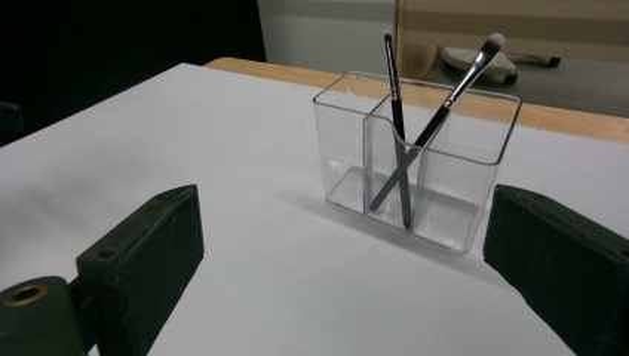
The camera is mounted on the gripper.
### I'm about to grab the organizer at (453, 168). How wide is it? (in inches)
5 in

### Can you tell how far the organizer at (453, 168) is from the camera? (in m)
0.20 m

